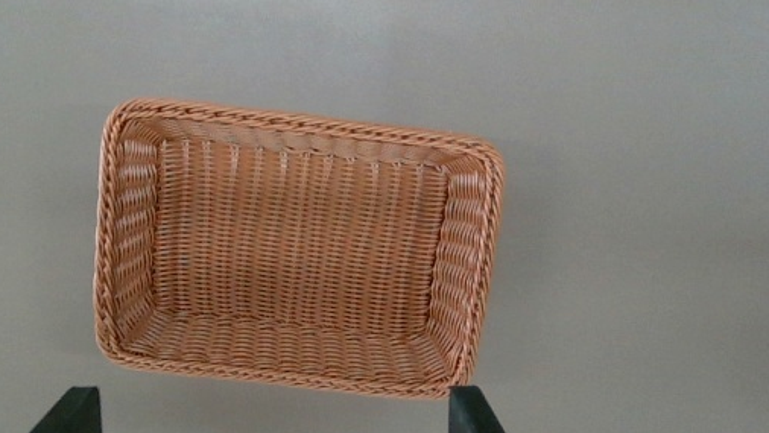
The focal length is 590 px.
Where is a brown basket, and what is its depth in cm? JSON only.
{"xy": [297, 249], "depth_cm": 57.3}
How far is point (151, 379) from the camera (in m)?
0.598
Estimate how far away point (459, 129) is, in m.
0.558
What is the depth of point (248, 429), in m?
0.607
